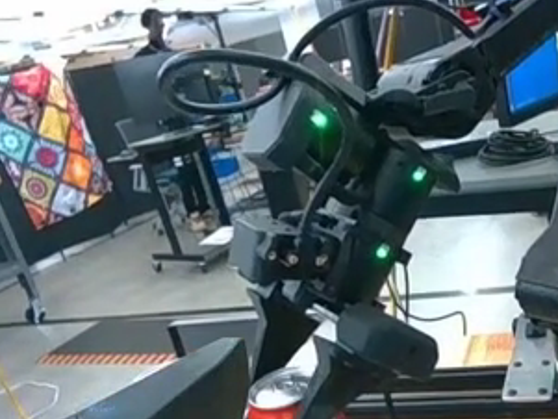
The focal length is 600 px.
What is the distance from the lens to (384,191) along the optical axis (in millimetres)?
400

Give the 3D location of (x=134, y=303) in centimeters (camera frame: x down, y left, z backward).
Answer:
(62.2, 91.7, -415.3)

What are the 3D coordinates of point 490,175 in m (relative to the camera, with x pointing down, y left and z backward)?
(-0.057, -0.341, -0.935)

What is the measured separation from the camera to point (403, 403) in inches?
24.24

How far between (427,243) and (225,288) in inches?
52.18

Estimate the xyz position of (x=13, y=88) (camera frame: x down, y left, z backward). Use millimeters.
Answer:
(-1012, 2194, -5753)

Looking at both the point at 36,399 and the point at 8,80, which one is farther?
the point at 8,80

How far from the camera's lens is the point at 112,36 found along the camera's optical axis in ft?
18.702

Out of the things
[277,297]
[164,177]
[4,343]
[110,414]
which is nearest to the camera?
[110,414]

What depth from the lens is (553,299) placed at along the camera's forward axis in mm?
496

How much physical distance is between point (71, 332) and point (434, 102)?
3.886m

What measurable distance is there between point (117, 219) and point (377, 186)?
19.672 ft

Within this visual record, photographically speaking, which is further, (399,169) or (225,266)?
(225,266)

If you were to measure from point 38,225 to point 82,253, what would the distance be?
43.4cm

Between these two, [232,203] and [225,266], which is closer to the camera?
[225,266]

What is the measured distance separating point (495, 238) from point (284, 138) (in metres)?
3.422

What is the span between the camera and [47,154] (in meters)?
5.871

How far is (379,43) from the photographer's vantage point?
106.6 centimetres

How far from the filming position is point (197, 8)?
18.505ft

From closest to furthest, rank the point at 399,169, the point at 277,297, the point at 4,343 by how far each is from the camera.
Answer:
the point at 399,169
the point at 277,297
the point at 4,343

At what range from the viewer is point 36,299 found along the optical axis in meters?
4.431

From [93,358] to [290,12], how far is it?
3581 mm

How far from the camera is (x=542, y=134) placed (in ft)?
3.432
